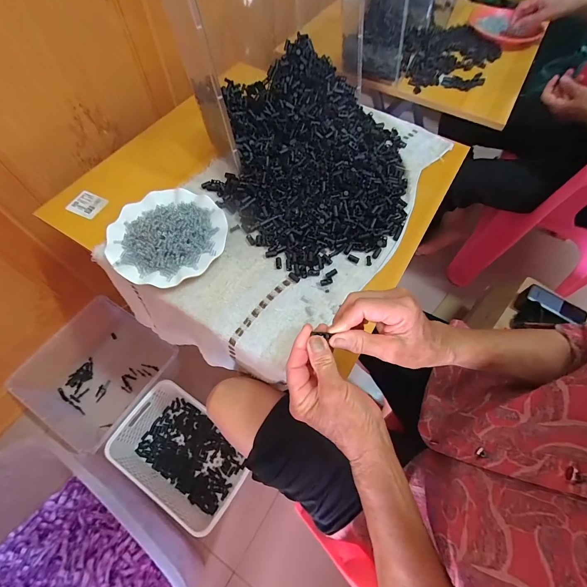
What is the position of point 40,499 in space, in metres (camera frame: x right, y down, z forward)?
(-0.653, 0.532, 0.791)

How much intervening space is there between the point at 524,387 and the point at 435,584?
0.251 meters

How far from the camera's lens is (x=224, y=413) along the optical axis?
17.10 inches

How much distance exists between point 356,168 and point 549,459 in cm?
47.1

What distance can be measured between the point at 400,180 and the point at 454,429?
421mm

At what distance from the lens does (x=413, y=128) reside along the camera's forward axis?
649mm

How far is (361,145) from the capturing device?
565 mm

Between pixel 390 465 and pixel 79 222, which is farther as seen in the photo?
pixel 79 222

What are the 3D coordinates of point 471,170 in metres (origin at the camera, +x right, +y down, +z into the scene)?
(0.433, -0.301, 0.755)

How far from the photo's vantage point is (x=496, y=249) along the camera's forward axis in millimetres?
896

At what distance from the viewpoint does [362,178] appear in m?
0.543

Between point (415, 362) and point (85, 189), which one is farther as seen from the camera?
point (85, 189)

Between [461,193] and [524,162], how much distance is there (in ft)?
0.485

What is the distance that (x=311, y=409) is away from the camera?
0.301 meters

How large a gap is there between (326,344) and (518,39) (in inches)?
41.01

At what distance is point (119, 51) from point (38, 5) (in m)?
0.142

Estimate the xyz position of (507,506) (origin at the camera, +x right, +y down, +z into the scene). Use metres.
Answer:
(0.174, 0.173, 0.249)

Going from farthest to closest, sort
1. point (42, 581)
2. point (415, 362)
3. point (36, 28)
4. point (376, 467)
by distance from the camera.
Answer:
point (42, 581), point (36, 28), point (415, 362), point (376, 467)

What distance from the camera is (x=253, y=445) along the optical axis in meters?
0.420

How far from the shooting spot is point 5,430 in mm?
804

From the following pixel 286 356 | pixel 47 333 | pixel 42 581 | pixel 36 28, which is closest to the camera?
pixel 286 356

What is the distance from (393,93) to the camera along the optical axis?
75.5 centimetres

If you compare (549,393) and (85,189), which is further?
(85,189)
